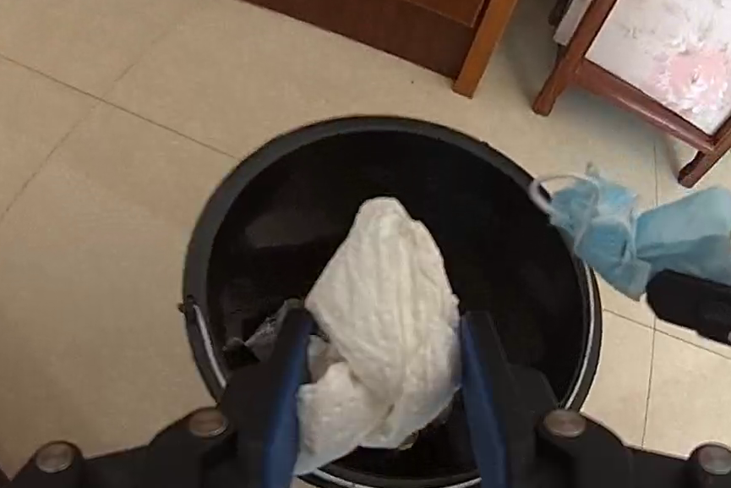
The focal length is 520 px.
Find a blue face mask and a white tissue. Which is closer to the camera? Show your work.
Blue face mask: at (625, 245), depth: about 15.8 cm
White tissue: at (386, 306), depth: about 10.2 cm
Comparison: 10.2 < 15.8
Closer to the camera: white tissue
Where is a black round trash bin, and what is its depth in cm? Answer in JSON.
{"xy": [264, 238], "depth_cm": 35.0}
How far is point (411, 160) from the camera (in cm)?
36.3
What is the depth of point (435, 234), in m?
0.415
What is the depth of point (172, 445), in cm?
6.7
